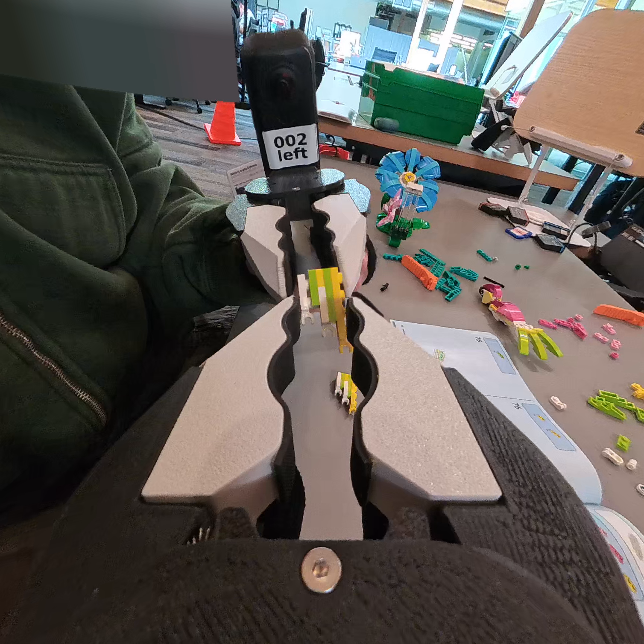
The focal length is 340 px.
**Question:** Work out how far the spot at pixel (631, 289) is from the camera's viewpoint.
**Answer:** about 65 cm

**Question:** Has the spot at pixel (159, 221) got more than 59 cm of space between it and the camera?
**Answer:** nope

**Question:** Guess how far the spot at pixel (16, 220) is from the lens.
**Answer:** about 21 cm

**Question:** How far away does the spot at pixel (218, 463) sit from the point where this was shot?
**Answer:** about 7 cm

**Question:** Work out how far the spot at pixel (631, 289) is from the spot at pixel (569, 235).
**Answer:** about 15 cm

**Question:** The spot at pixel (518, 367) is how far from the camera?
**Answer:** about 37 cm

